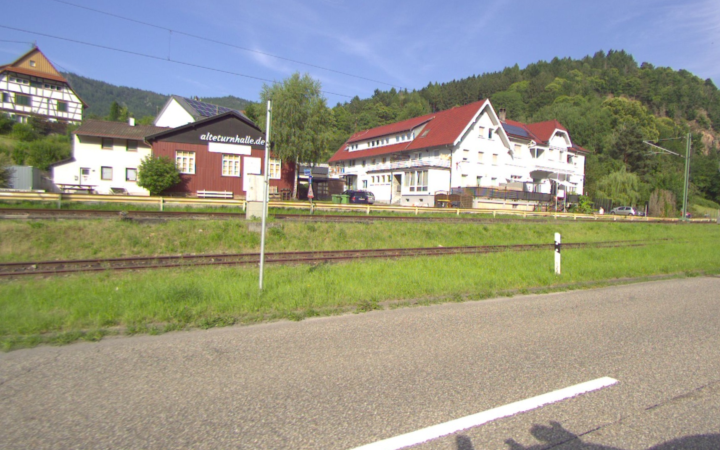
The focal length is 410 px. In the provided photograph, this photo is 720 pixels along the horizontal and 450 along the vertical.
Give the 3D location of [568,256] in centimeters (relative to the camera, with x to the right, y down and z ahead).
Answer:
(676, 98, 1331)

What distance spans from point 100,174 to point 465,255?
125 ft

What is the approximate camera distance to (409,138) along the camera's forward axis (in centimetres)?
4977

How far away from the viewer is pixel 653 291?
8730 mm

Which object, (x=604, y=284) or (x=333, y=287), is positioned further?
(x=604, y=284)

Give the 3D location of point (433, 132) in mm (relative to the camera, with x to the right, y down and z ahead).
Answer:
(8330, -10059, 46740)

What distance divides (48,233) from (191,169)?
1074 inches

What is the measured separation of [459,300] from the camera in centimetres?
756

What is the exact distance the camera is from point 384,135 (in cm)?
5520

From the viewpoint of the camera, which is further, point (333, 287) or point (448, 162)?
point (448, 162)

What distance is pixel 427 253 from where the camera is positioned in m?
13.3

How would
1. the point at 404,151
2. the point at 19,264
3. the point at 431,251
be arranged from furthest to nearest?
1. the point at 404,151
2. the point at 431,251
3. the point at 19,264

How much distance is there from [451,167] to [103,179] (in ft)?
111

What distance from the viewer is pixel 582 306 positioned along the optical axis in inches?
278

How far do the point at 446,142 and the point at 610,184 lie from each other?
4992 cm

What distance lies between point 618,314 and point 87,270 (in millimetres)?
9915

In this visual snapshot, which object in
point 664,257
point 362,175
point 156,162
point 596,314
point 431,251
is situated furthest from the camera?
point 362,175

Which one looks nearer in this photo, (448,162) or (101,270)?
(101,270)

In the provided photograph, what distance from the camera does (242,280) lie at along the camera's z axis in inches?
283

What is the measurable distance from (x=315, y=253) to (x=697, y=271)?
11.7 m

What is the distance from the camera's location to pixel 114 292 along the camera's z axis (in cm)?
700

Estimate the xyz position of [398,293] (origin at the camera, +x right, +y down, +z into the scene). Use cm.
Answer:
(70, 119, 756)

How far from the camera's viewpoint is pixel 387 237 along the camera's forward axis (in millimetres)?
16355
